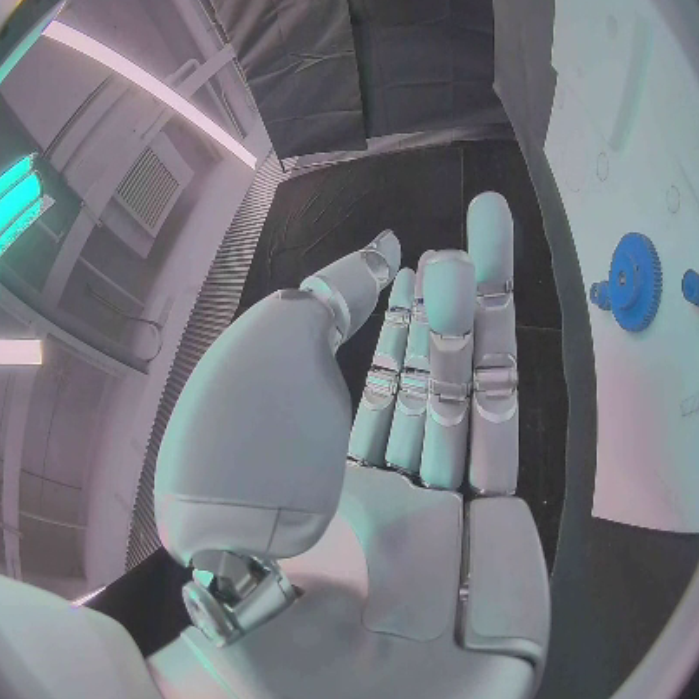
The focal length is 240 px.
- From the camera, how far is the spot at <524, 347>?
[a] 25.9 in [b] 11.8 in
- a
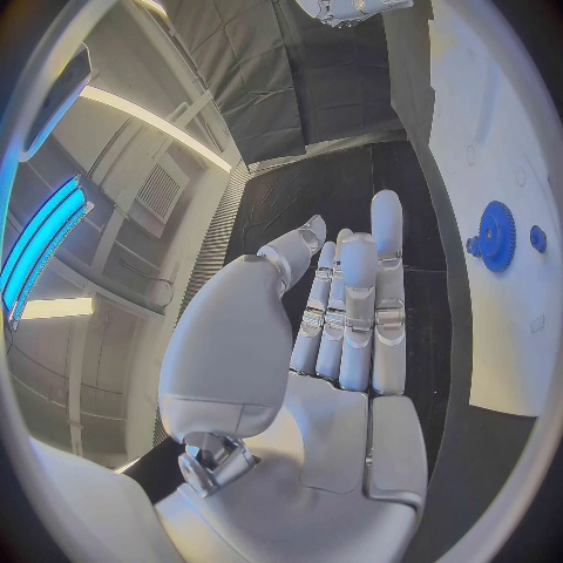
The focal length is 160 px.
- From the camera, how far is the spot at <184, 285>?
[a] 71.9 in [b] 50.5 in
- b
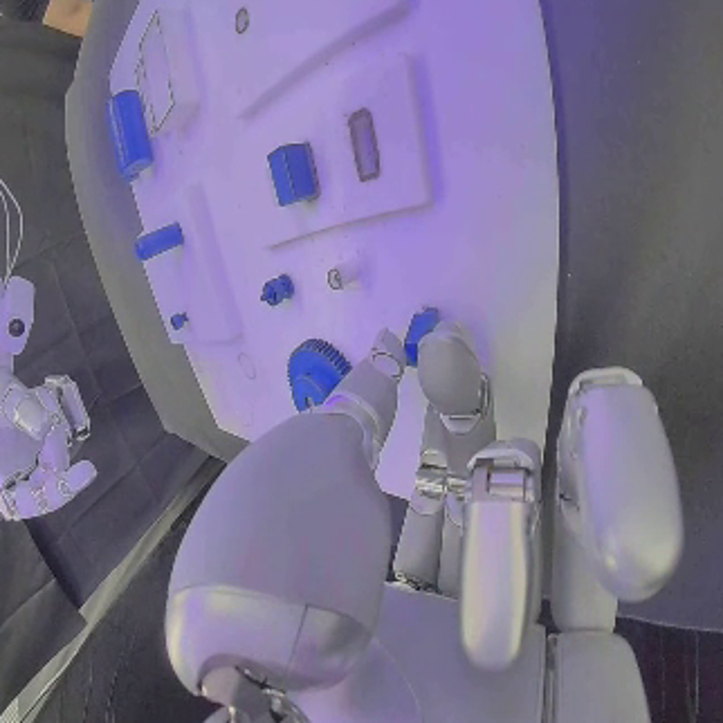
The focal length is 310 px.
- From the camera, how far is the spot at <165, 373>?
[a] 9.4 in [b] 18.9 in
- b
